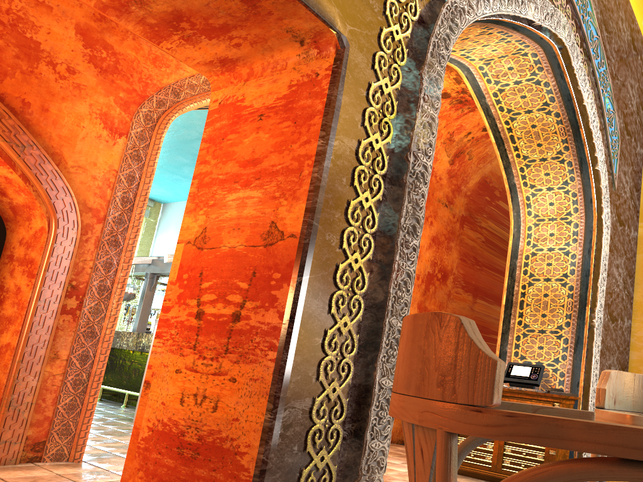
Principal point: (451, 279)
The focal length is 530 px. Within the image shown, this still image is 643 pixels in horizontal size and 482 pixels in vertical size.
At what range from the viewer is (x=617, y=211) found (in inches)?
285

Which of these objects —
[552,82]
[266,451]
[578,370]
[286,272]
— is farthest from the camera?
[578,370]

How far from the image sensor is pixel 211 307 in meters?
2.85

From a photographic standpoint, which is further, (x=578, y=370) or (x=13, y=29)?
(x=578, y=370)

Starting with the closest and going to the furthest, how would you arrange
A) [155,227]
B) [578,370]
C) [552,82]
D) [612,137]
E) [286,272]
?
[286,272] → [552,82] → [578,370] → [612,137] → [155,227]

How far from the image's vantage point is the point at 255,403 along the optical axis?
2505 millimetres

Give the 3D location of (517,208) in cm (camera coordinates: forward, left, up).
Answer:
(696, -86, 92)

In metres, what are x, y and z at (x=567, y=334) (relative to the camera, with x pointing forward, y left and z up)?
(6.33, -1.39, -0.66)

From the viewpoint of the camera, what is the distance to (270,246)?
8.89ft

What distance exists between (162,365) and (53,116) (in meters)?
2.91

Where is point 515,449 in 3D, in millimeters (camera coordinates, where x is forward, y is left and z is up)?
(5905, -748, -1882)

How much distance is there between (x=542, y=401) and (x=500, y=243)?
5846mm

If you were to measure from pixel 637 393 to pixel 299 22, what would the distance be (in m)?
2.43

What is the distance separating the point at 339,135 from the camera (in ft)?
9.04

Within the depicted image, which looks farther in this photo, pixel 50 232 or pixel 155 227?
pixel 155 227

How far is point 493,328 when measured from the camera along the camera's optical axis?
36.4 ft

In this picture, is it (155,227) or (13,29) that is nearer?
(13,29)

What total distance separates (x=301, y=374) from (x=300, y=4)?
177cm

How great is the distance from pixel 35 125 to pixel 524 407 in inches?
190

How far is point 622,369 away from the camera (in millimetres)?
7577

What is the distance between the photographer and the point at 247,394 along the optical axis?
2.55 meters

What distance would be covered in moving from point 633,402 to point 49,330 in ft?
15.1

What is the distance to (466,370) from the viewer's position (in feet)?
3.07
